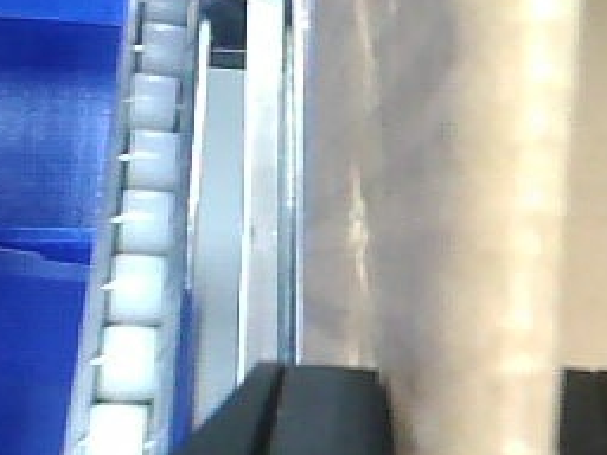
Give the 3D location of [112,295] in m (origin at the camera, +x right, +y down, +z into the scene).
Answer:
(-0.083, 0.029, 0.523)

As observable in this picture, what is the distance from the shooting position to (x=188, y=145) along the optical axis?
58.6cm

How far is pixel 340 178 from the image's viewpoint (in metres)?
0.15

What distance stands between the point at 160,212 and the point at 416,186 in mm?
462

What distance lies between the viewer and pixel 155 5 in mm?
656

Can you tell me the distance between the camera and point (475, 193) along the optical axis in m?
0.08

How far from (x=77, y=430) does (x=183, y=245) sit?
0.10 metres

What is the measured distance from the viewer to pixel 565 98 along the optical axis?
0.08 m

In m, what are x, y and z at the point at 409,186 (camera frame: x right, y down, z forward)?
(0.009, -0.004, 0.101)

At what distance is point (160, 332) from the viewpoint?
0.51m

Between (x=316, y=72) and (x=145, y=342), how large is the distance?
0.33 meters

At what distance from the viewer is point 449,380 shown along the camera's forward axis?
0.283 ft

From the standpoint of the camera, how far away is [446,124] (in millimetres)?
86

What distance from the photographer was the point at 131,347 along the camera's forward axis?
0.51 meters

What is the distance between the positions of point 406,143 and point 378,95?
0.02 m

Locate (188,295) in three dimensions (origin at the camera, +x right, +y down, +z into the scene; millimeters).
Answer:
(-51, 30, 533)
